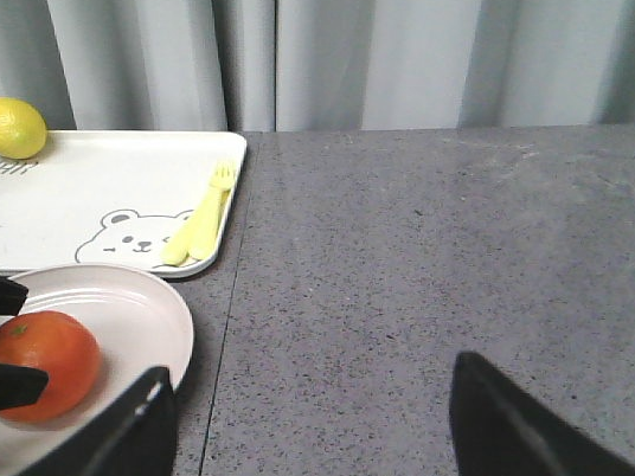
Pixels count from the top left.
**Question:** What's the approach distance from the fingertips to the plate at (147,316)?
(A) 53.5 cm (B) 29.8 cm (C) 16.6 cm (D) 95.9 cm
**Answer:** (B) 29.8 cm

**Question:** lateral delta fingertips to the plate at (147,316)
(A) right by 12.7 cm (B) left by 12.7 cm
**Answer:** (B) left by 12.7 cm

